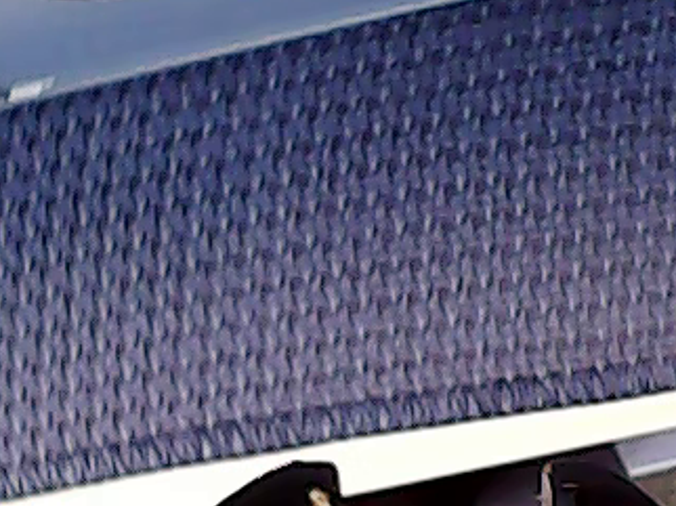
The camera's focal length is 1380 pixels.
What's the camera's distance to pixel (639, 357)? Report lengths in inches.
10.3
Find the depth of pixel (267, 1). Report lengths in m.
0.239
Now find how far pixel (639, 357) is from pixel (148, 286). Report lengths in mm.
97
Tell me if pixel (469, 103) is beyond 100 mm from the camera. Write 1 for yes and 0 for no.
1
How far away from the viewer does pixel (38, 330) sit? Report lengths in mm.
275
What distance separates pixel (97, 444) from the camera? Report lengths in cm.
27.5
